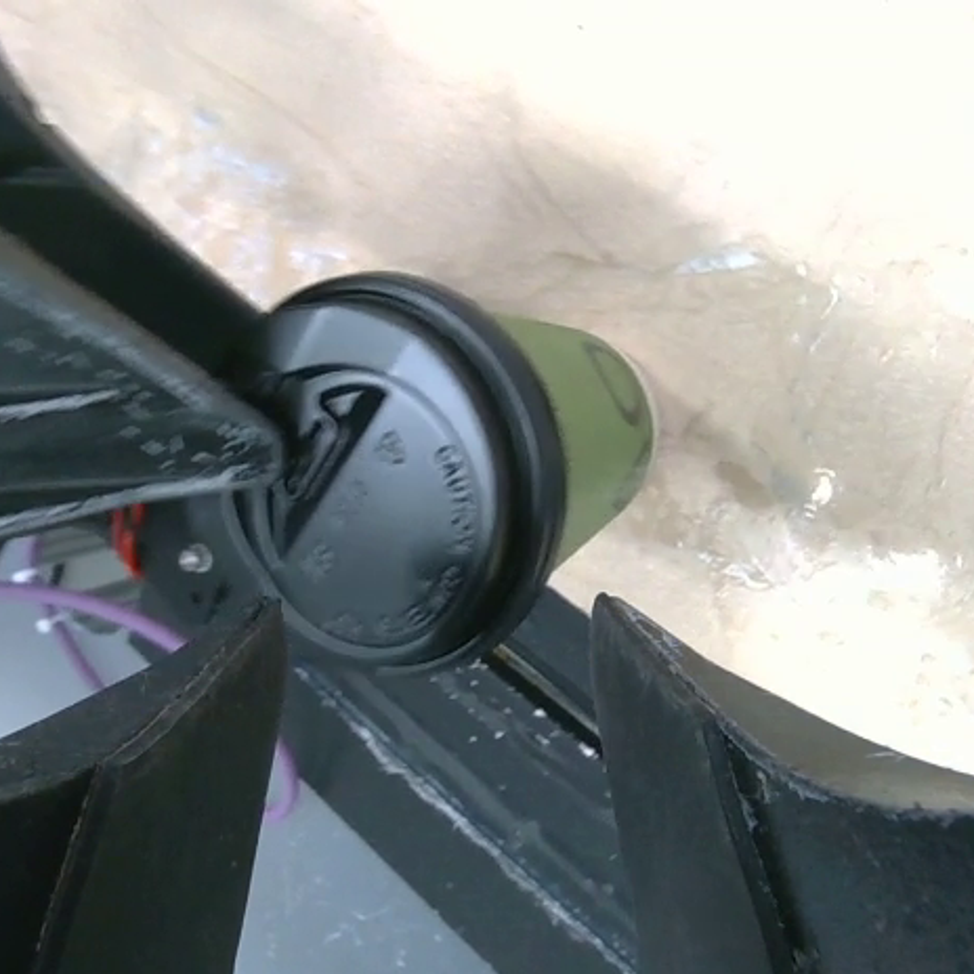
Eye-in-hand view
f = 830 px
- How far forward of the tool tip is the lid seen at (397, 494), along the tool axis?
- About 0.026 meters
- My fingers vs the lid seen at (397, 494): how far apart, left to right?
- Left: 0.008 meters
